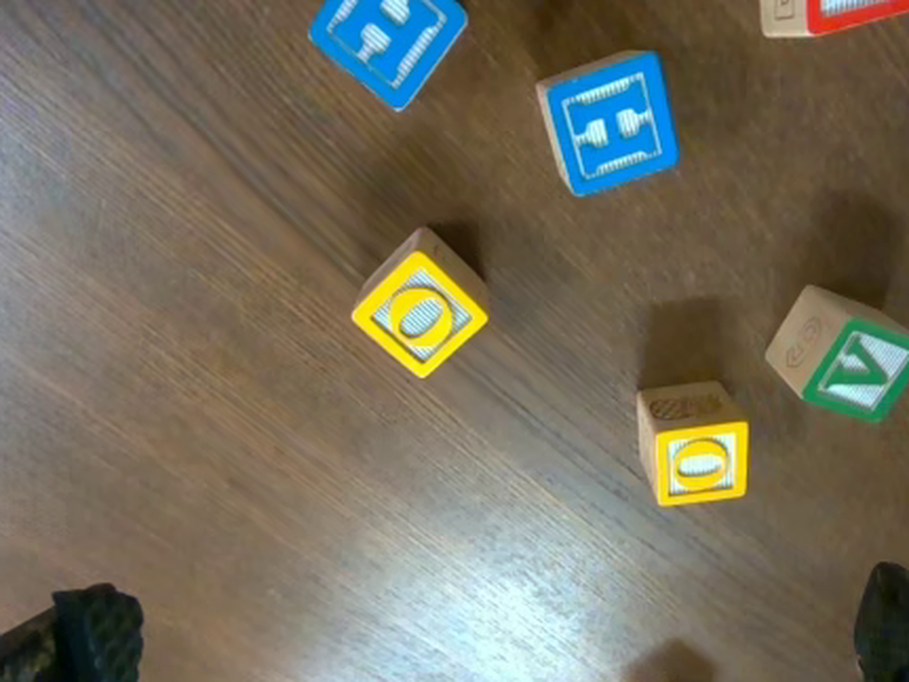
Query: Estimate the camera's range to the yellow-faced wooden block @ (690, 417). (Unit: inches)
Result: 9.0
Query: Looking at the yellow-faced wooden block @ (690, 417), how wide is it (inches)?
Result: 1.3
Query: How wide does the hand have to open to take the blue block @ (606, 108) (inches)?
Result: 1.2
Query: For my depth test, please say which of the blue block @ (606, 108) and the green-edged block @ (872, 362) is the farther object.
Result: green-edged block
